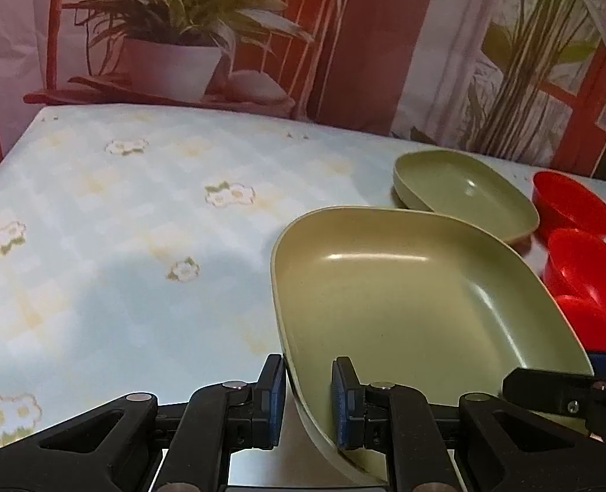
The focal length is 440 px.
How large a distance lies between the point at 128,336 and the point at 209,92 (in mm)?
424

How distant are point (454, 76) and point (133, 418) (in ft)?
2.039

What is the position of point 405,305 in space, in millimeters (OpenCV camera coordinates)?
(49, 28, 205)

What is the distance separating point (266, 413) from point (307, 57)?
55.3 cm

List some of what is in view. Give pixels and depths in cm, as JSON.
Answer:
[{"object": "floral checked tablecloth", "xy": [93, 265], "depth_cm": 30.0}]

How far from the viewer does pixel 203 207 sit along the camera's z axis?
372 millimetres

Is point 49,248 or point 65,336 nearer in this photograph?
point 65,336

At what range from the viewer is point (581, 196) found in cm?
44.9

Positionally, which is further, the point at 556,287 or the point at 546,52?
the point at 546,52

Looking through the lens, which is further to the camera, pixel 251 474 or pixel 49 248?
pixel 49 248

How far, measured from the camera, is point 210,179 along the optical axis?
1.331ft

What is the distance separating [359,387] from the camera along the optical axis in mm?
114

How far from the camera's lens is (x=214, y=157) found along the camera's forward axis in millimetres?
435

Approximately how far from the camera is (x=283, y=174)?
0.433 metres

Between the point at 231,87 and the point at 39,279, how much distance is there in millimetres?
403

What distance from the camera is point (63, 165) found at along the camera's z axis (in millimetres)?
387

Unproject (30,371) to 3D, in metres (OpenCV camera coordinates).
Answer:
(-0.171, 0.077, 0.227)

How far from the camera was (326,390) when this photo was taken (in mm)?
160
